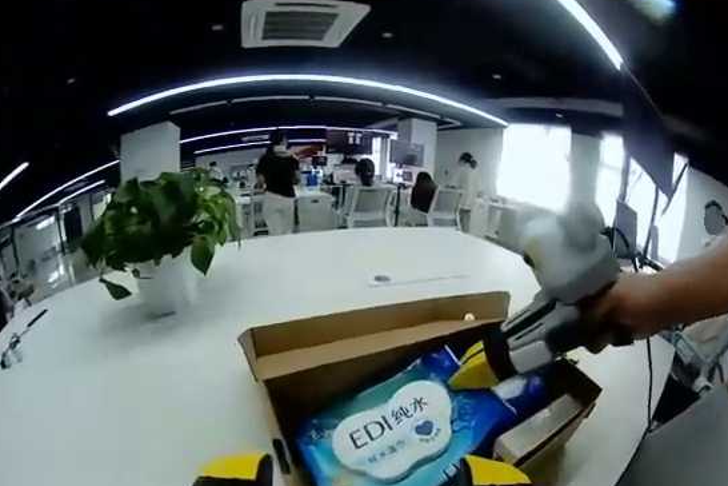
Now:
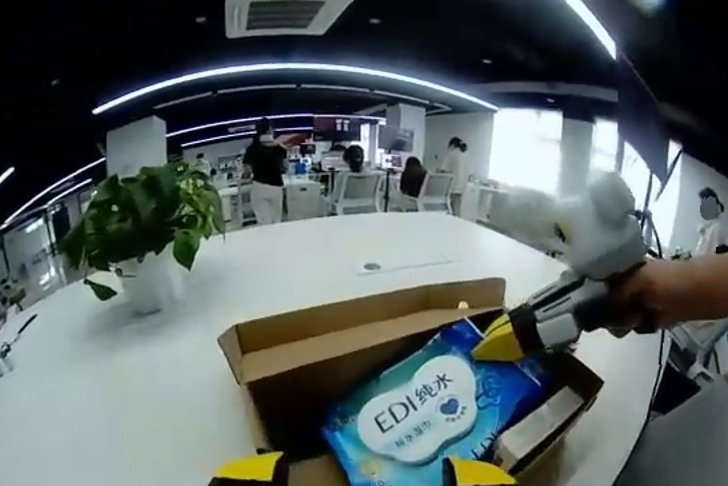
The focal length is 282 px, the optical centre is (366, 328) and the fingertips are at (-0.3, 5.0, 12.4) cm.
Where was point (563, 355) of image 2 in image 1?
[562, 365]
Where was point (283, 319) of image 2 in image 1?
[297, 325]
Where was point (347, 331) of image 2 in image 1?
[359, 338]
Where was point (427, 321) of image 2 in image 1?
[436, 330]
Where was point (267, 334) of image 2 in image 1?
[281, 339]
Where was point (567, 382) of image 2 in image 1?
[566, 390]
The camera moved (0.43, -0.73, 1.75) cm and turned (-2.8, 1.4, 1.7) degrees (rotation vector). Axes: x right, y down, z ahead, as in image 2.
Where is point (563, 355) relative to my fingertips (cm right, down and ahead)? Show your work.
Same point in image 1: (562, 365)
Lens distortion: too large to triangulate
Estimated depth ≈ 24.0 cm
Right of the camera ≈ 20.5 cm
Down from the camera ≈ 2.9 cm
Offset = (right, down, depth) − fingertips = (20.5, 2.9, 24.0) − (-0.3, 5.0, 12.4) = (20.8, -2.1, 11.6) cm
Between the fingers? no
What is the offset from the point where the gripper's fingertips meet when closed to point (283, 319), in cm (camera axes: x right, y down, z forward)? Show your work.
Same point in image 1: (297, 325)
Lens distortion: small
Without the rotation = (297, 325) rotated by (2.8, -1.4, -1.7) degrees = (289, 313)
Shift in x = 289 − 283 = 6 px, too small to triangulate
Estimated depth ≈ 35.3 cm
Right of the camera ≈ -10.8 cm
Down from the camera ≈ -1.1 cm
Offset = (right, down, depth) − fingertips = (-10.8, -1.1, 35.3) − (-0.3, 5.0, 12.4) = (-10.5, -6.1, 22.9) cm
Between the fingers? no
